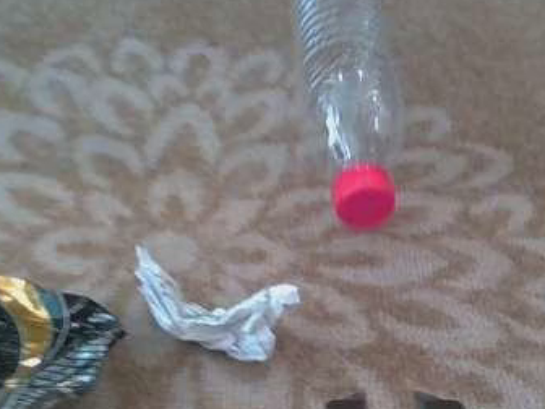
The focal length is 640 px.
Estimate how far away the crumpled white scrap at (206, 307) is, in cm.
28.2
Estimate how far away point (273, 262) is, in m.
0.324
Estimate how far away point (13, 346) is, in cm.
23.7
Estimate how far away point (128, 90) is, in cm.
41.2
